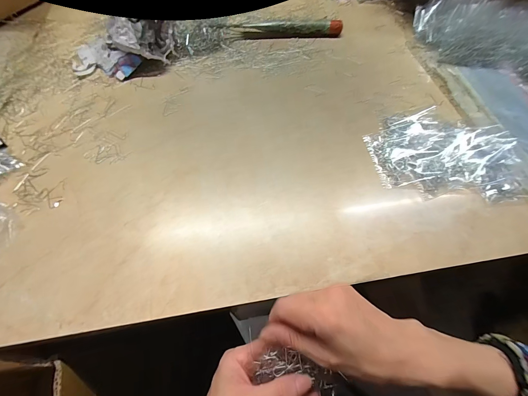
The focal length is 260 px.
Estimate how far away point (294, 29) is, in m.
0.532
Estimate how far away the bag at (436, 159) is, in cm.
39.6
